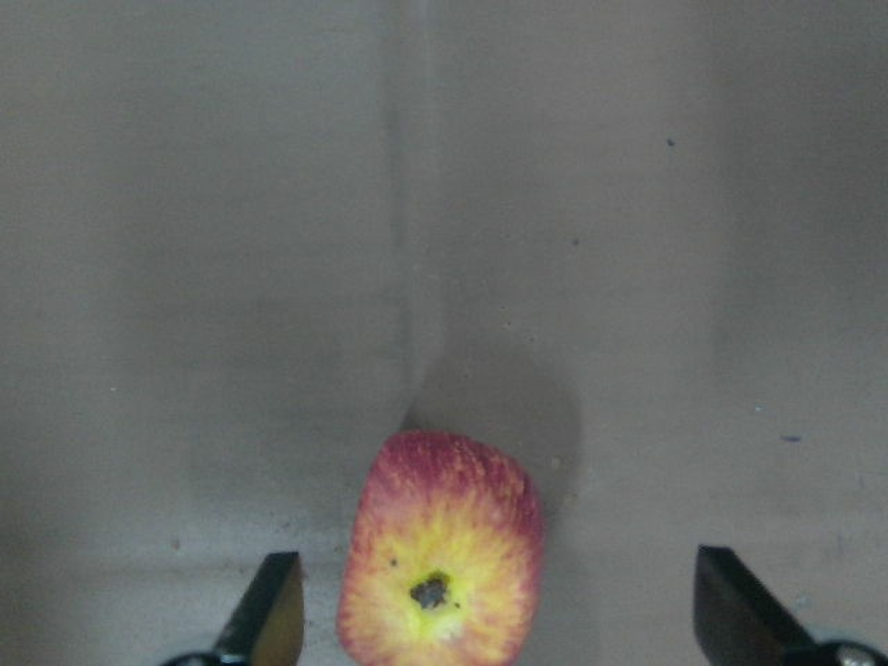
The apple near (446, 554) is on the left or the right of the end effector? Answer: I'm going with left.
